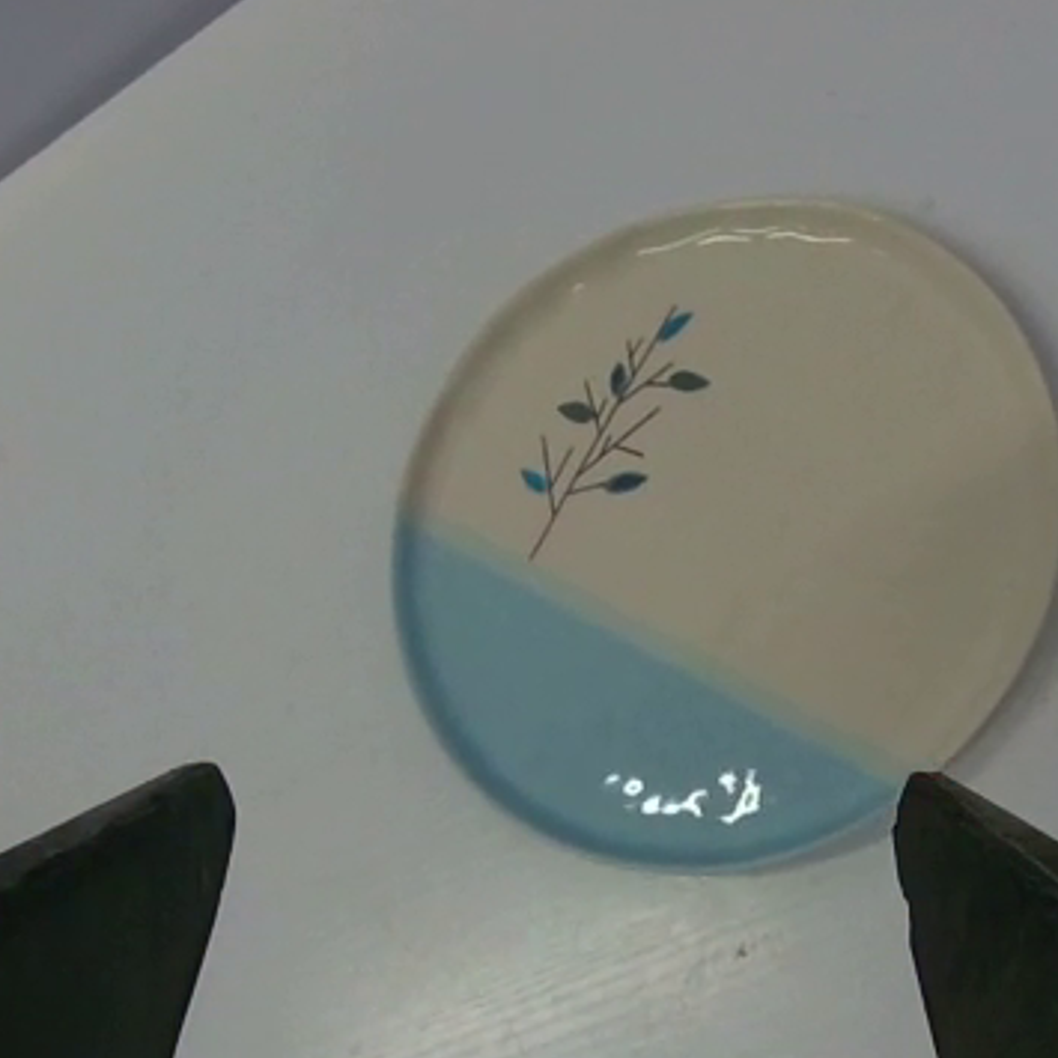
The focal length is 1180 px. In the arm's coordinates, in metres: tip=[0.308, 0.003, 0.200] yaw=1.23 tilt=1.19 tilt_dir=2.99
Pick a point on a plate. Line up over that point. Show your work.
Plate: at (731, 529)
Spot straight below the gripper: (888, 895)
Gap right in the image ~ -0.038 m
Gap up in the image ~ 0.107 m
Image right, in the arm's axes = (cos(yaw), sin(yaw)) = (cos(1.23), sin(1.23)) = (0.334, 0.942)
Image up, in the arm's axes = (-sin(yaw), cos(yaw)) = (-0.942, 0.334)
Move = gap right * image right + gap up * image up = -0.038 * (0.334, 0.942) + 0.107 * (-0.942, 0.334) = (-0.113, 0.000) m
Target = tip + move = (0.308, 0.003) + (-0.113, 0.000) = (0.195, 0.003) m
Distance to move = sqrt((-0.113)**2 + 0.000**2) = 0.113 m
Lined up to begin with (within 0.02 m)? 0.113 >= 0.02, so no
